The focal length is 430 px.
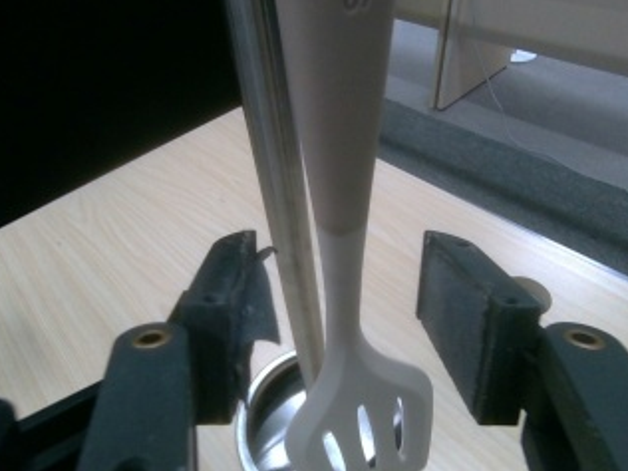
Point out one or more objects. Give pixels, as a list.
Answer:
- slotted spatula [346, 265]

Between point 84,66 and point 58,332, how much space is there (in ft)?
1.48

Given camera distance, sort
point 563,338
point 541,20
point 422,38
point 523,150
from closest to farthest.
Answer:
1. point 563,338
2. point 541,20
3. point 523,150
4. point 422,38

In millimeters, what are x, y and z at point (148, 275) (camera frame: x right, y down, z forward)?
(-190, 46, 488)

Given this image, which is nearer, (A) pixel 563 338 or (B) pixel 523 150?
(A) pixel 563 338

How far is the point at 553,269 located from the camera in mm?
458

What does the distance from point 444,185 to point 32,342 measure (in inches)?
52.88

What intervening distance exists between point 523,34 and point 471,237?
129.6 centimetres

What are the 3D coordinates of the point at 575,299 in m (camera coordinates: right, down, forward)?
(0.256, 0.062, 0.430)

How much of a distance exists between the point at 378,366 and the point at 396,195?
0.42 metres

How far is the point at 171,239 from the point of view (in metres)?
0.53

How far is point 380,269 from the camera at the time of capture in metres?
0.47

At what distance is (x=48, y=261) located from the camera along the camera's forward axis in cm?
51.6

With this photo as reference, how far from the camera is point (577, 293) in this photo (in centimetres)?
43.5

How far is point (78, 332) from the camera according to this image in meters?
0.44

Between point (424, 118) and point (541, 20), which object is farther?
point (424, 118)

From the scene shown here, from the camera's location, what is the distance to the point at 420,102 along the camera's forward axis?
6.239 feet

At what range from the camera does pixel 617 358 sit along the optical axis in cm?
6.3
